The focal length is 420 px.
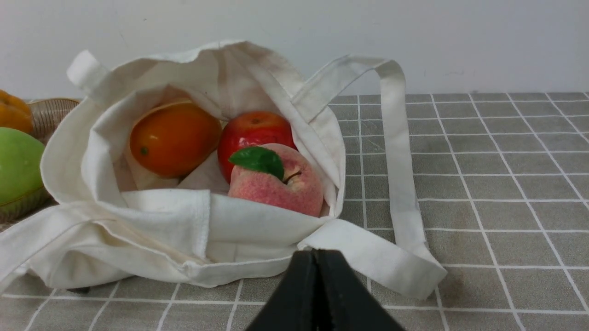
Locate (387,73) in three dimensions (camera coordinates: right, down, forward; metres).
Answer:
(0.071, -0.084, 0.354)

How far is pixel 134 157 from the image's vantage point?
32.4 centimetres

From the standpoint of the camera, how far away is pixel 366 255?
239 mm

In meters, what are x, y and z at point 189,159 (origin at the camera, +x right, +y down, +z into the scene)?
(-0.093, -0.011, 0.341)

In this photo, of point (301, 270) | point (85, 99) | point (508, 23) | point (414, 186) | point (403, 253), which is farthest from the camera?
point (508, 23)

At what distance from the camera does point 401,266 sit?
232 millimetres

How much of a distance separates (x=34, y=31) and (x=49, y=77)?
0.214ft

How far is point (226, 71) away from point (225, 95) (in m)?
0.03

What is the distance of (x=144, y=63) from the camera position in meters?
0.29

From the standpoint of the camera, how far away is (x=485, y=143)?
42.6cm

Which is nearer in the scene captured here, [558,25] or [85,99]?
[85,99]

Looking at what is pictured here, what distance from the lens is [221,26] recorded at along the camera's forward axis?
1.654 feet

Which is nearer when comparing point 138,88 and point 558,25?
point 138,88

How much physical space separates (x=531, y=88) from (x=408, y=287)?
1.255 feet

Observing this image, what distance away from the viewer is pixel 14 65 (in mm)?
577

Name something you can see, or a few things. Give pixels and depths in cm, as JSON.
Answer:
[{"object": "bag", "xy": [184, 225], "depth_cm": 24.7}, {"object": "strap", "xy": [368, 257], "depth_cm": 23.8}, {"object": "orange fruit", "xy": [174, 138], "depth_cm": 32.7}]

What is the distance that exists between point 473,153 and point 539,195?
0.246 ft

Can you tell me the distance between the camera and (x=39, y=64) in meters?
0.57
